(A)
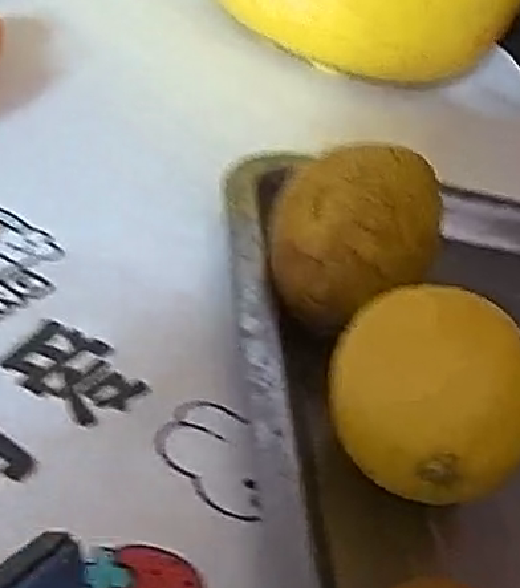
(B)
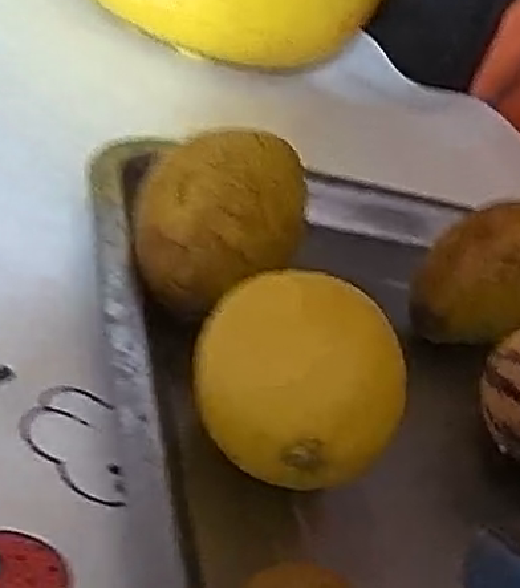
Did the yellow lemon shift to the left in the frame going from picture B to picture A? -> no
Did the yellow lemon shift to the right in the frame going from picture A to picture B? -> no
